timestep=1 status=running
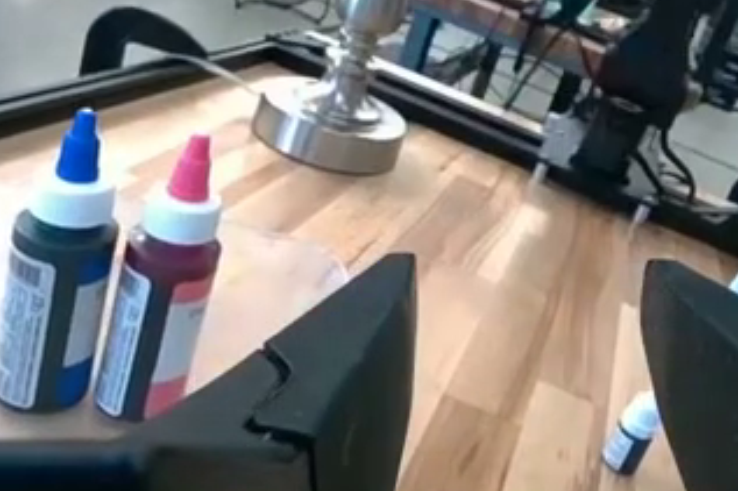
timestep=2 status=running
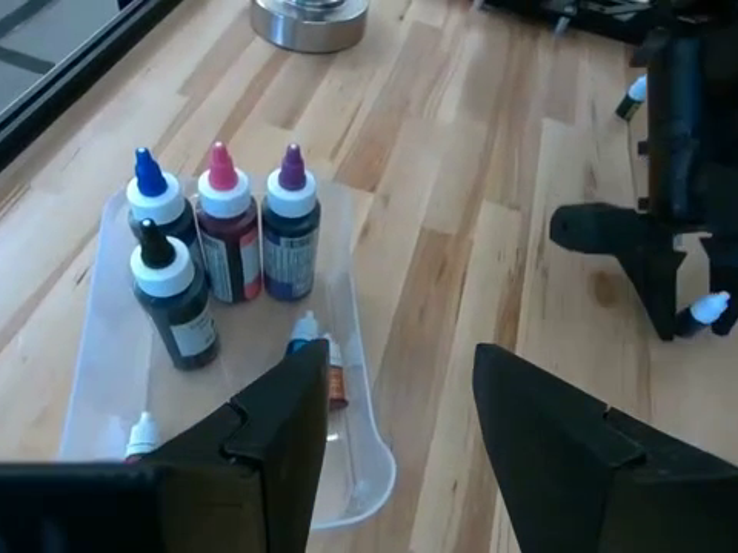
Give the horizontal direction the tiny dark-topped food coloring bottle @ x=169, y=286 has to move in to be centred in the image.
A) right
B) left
A
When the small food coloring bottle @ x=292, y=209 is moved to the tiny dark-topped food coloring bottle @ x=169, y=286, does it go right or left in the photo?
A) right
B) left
B
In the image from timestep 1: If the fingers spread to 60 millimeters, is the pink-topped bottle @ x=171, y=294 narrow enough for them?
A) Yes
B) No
A
